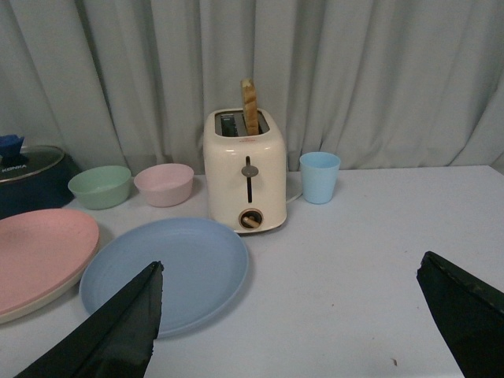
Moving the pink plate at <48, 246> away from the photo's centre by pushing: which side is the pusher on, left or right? right
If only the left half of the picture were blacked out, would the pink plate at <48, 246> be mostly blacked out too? yes
